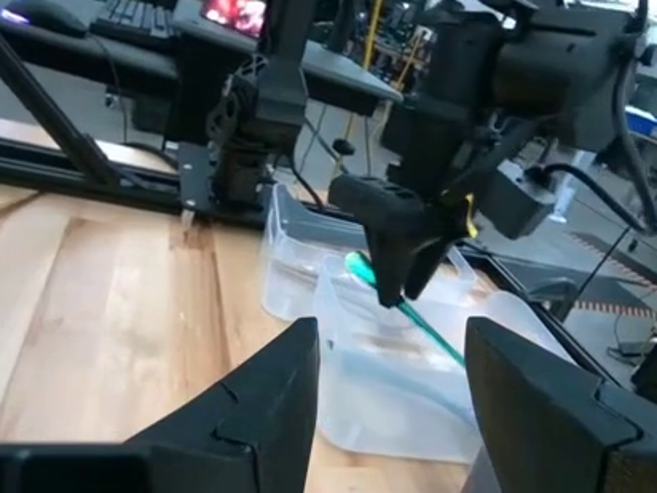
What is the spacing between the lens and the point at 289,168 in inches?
23.42

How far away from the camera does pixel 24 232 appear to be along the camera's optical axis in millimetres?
454

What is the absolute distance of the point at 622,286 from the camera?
3.621 metres

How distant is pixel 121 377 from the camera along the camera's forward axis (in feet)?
1.138

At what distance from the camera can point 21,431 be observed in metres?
0.290

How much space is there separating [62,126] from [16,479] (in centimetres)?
54.3

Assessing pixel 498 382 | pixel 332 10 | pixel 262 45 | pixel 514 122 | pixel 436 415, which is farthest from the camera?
pixel 332 10

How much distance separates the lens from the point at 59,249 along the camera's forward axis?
17.68 inches

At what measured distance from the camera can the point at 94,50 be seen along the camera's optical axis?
0.876 m

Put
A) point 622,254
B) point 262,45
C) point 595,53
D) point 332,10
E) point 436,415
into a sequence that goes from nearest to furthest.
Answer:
point 595,53 < point 436,415 < point 262,45 < point 332,10 < point 622,254

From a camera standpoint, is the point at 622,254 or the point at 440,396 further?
the point at 622,254

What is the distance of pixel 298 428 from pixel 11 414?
0.933 feet

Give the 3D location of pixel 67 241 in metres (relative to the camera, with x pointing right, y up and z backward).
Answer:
(-0.228, 0.004, -0.463)

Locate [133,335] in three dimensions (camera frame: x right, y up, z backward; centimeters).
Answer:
(-14.3, -6.6, -38.6)

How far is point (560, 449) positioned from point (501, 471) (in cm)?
2.2

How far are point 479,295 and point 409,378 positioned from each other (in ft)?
0.763

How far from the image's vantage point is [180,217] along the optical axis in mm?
569

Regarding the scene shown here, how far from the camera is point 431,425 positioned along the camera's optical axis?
401 millimetres

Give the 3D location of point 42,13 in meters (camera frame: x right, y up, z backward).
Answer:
(-0.473, 0.386, -0.871)

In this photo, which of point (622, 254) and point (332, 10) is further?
point (622, 254)

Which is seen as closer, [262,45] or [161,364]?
[161,364]

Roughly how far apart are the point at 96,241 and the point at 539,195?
0.378m

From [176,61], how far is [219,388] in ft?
3.267
